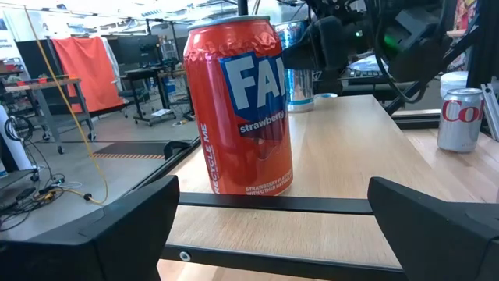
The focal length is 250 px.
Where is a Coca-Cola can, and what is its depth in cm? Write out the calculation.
Location: (461, 115)
Edge pixels: (456, 150), (466, 88)
Span in the image = sqrt((466 - 456)**2 + (150 - 88)**2) = 63 px
Physical span ~ 12.7 cm
Distance = focal length * physical span / span in the image = 250 * 12.7 / 63 = 50.4 cm
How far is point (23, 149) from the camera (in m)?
2.957
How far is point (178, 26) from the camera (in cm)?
490.1
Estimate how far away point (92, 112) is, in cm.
501.3
